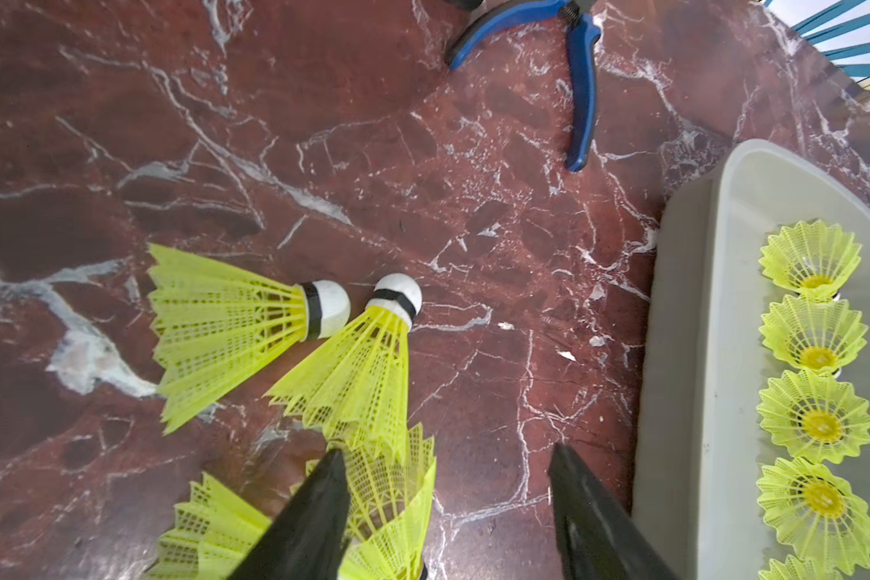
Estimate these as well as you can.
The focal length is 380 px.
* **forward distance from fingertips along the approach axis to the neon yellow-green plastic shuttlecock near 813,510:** 0.108 metres
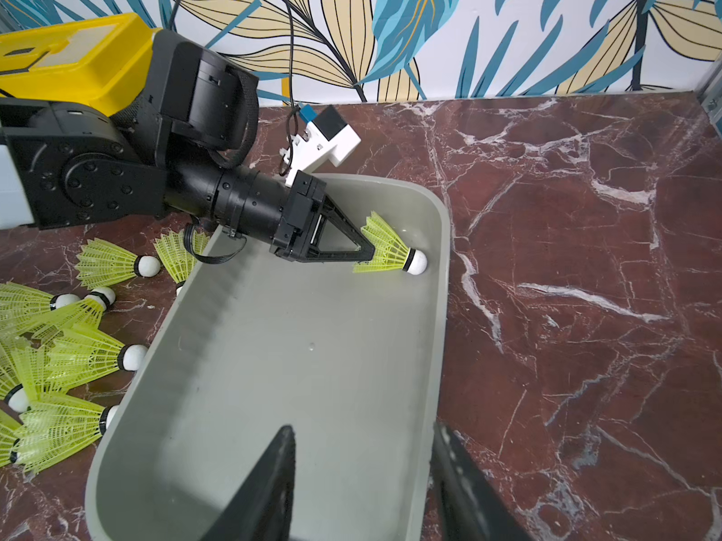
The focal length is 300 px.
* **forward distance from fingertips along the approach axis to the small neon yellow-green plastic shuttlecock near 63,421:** 0.134 metres
